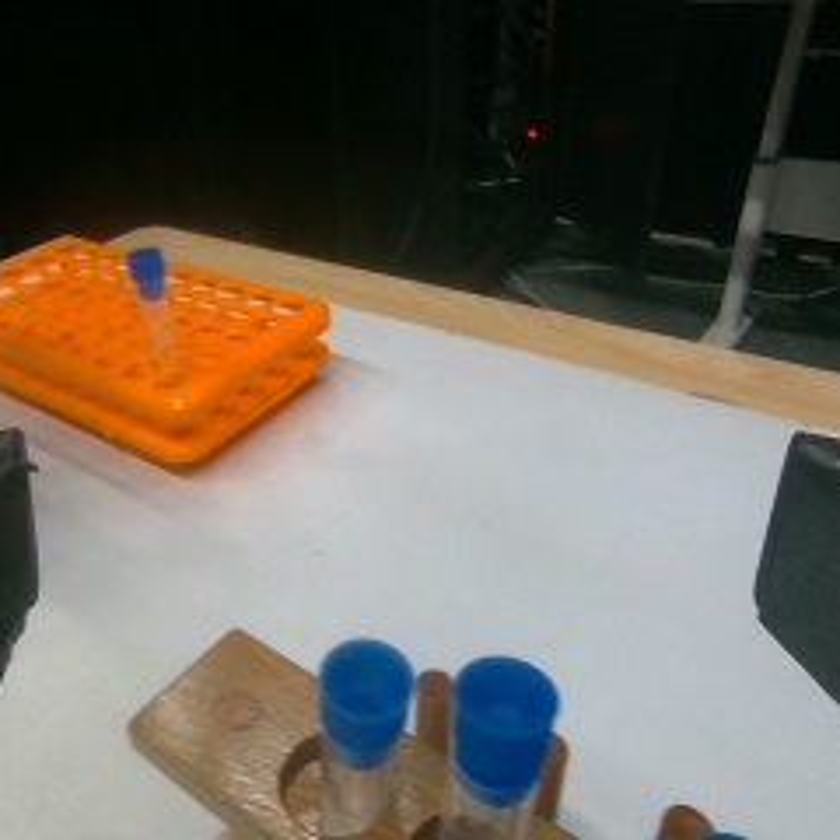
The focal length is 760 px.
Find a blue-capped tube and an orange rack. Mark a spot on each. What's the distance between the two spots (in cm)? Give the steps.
Blue-capped tube: at (365, 670), depth ≈ 13.1 cm
Orange rack: at (57, 351), depth ≈ 40.5 cm
Gap across the image ≈ 16.6 cm
Depth gap = 40.5 - 13.1 = 27.4 cm
Total distance = √(gap across the image² + depth gap²) = √(16.6² + 27.4²) = 32.0 cm
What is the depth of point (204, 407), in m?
0.357
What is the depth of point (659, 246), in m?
2.119
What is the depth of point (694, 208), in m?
2.007
